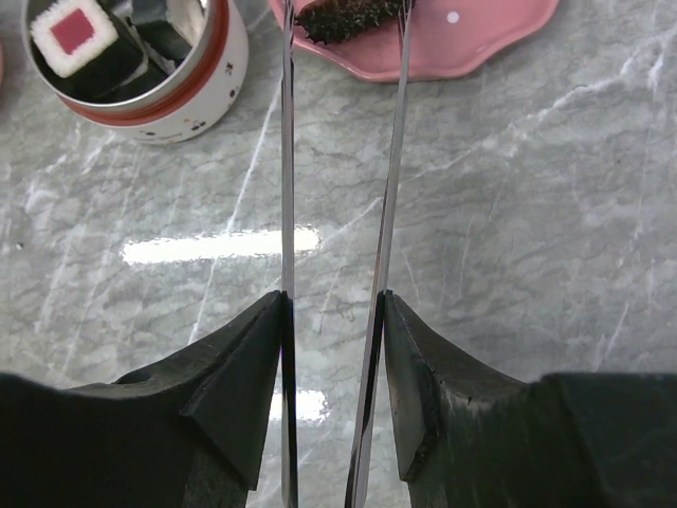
distant one of the surface at x=181, y=416, the surface at x=190, y=47 = The surface at x=190, y=47.
the surface at x=570, y=33 range from camera = 9.6 inches.
distance from camera to the surface at x=316, y=355 = 9.8 inches.
distance from the surface at x=221, y=85 to the surface at x=430, y=197 = 5.4 inches.
